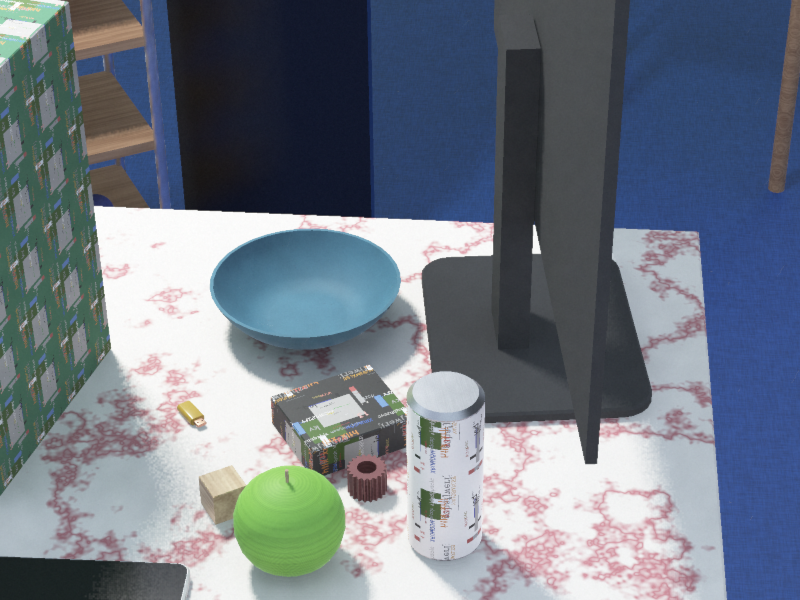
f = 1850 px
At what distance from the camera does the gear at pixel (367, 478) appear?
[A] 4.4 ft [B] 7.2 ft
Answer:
A
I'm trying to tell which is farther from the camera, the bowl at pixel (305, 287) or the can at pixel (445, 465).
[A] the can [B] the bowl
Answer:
B
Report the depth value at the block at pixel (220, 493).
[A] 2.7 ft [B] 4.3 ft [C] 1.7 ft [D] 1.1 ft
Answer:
B
